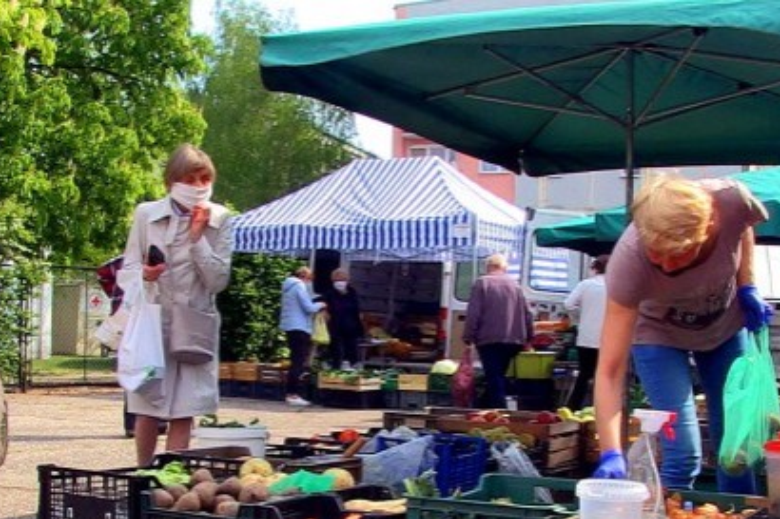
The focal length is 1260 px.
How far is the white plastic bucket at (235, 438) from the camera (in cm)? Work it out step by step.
Edges: (194, 432), (267, 442)
True size ≈ 34.2 cm
Size in the image = √((267 − 194)² + (442 − 432)²) = 74 px
Depth = focal length × true size ÷ size in the image = 1260 × 34.2 ÷ 74 = 582.3 cm
